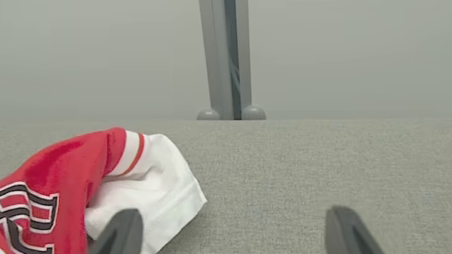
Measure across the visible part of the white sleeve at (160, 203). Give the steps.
Physical size ~ 5.8 cm
Edges: (108, 176), (190, 219)
Apparent size = sqrt((190 - 108)**2 + (219 - 176)**2) = 93 px
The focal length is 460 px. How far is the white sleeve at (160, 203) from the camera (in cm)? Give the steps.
Depth = focal length * physical size / apparent size = 460 * 5.8 / 93 = 28.7 cm
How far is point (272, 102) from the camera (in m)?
0.733
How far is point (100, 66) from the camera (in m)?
0.720
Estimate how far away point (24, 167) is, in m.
0.277
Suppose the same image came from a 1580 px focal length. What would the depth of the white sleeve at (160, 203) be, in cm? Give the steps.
Depth = focal length * physical size / apparent size = 1580 * 5.8 / 93 = 98.5 cm
